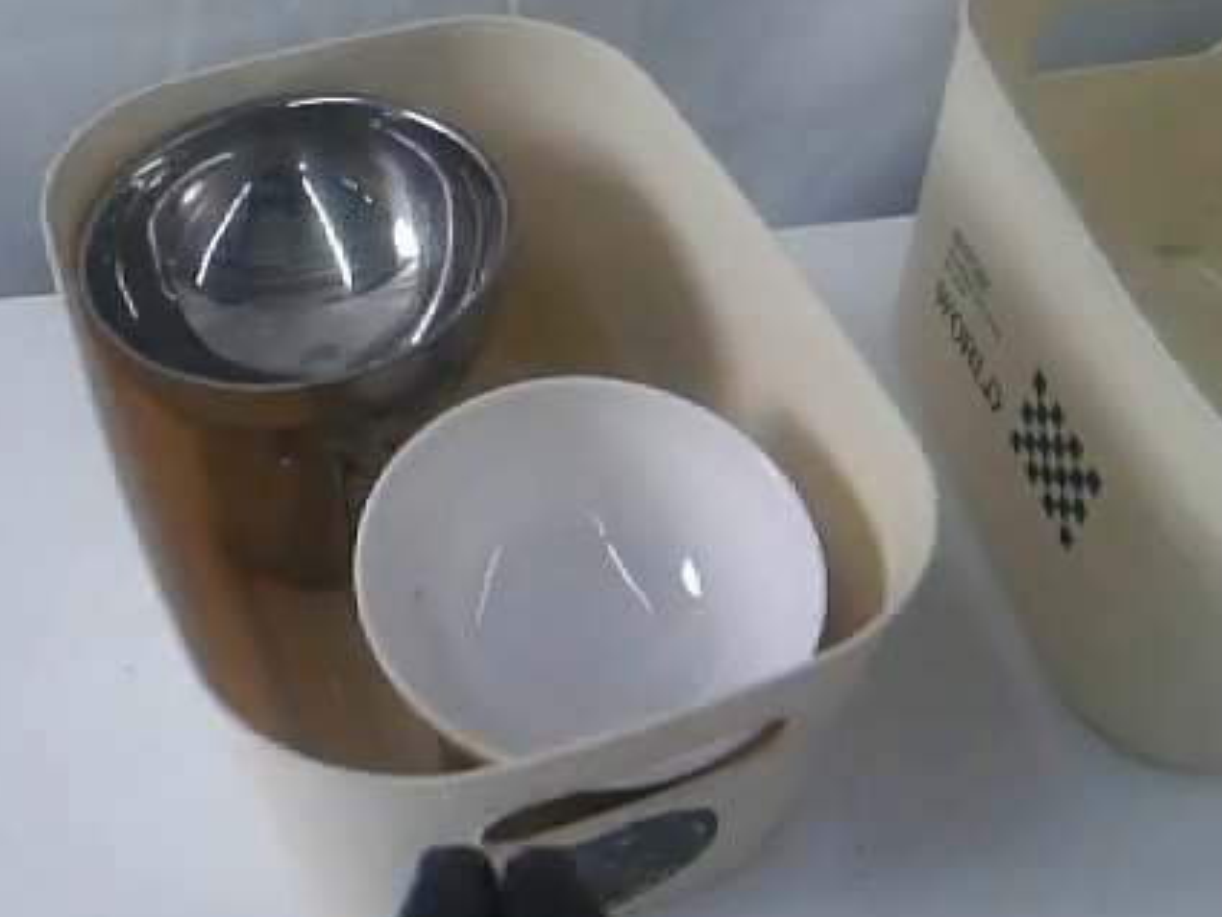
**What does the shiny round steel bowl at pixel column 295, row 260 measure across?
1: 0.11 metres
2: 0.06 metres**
1

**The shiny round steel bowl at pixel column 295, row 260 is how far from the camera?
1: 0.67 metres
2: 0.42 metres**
2

